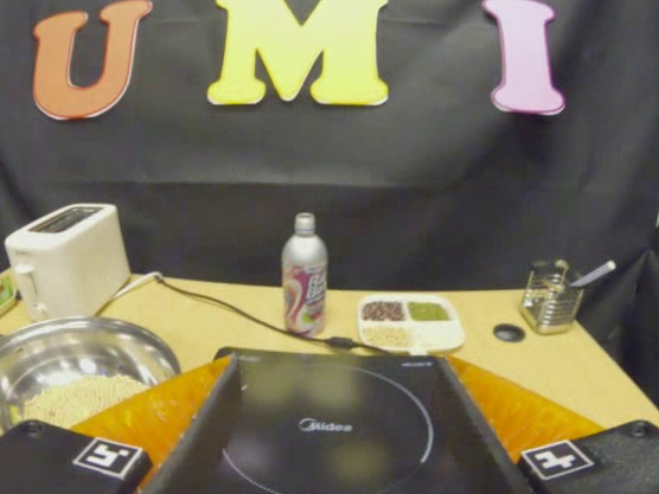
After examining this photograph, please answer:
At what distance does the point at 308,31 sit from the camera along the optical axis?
653mm

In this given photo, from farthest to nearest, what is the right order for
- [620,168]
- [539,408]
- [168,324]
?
[620,168]
[168,324]
[539,408]

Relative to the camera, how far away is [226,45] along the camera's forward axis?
0.650 metres

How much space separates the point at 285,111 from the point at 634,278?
3.315ft

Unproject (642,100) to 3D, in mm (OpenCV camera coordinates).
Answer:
(758, -379, 616)

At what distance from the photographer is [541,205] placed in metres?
0.751

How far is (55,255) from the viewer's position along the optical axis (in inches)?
18.37

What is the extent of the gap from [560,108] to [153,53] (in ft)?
2.866

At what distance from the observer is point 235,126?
0.722 metres

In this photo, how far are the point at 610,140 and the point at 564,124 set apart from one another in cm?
14.0

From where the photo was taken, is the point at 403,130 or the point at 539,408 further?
the point at 403,130

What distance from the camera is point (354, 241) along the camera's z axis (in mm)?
809

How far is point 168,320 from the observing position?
58.9 centimetres

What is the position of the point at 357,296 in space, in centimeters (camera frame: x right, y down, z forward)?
(5.0, 10.3, 69.0)

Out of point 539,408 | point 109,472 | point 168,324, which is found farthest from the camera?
point 168,324

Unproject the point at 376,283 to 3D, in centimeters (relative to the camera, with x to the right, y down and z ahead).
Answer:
(10.4, 9.4, 84.7)

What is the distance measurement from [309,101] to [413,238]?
0.387 meters

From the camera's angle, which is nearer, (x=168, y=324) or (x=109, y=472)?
(x=109, y=472)

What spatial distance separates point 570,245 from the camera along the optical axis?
2.552 feet

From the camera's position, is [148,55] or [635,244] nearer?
[148,55]

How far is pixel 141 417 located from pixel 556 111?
87.4 cm

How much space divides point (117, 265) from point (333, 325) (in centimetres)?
42.3

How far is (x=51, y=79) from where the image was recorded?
0.602 meters
